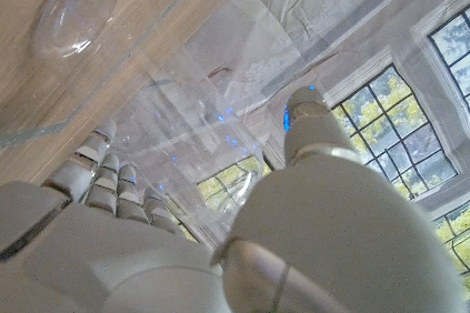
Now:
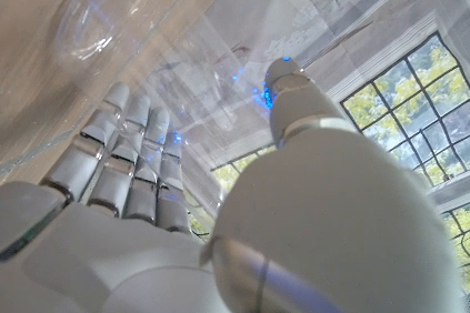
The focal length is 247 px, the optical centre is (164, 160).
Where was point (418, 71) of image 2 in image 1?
[379, 97]
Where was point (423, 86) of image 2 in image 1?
[385, 110]
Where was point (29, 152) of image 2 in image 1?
[23, 133]
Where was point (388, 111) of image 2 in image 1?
[356, 131]
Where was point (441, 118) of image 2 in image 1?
[403, 139]
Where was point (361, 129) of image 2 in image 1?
hidden
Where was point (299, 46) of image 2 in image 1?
[276, 69]
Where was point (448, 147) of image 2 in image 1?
[411, 166]
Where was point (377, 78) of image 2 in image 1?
[345, 101]
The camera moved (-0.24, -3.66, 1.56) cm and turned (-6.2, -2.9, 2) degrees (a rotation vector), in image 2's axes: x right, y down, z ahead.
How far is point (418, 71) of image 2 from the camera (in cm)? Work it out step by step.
In image 1: (379, 97)
Lens distortion: small, but non-square pixels can throw off triangulation
Estimated depth ≈ 43.2 cm
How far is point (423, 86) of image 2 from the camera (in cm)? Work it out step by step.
In image 1: (385, 110)
Lens distortion: small, but non-square pixels can throw off triangulation
Estimated depth ≈ 43.9 cm
